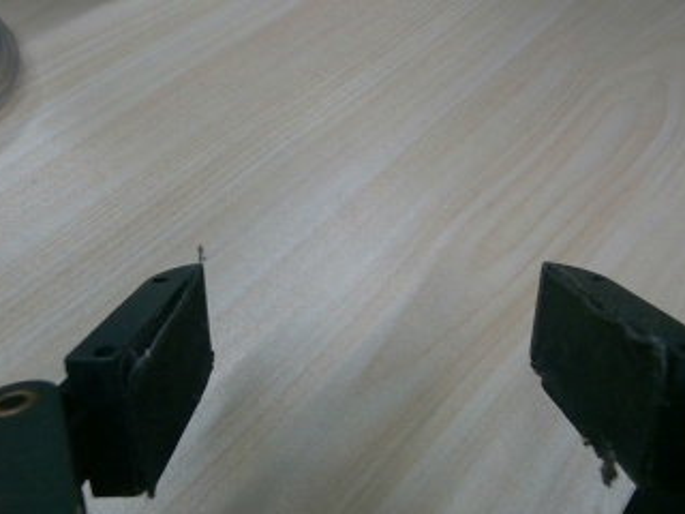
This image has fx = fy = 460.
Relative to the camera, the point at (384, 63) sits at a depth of 18 centimeters.
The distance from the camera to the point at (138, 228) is 14 centimeters.
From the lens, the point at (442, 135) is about 17 centimeters away.
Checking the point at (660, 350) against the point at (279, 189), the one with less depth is the point at (660, 350).
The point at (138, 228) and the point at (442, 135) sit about 11 centimeters from each other.
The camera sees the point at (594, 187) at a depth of 16 centimeters.
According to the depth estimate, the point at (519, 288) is 14 centimeters from the camera.
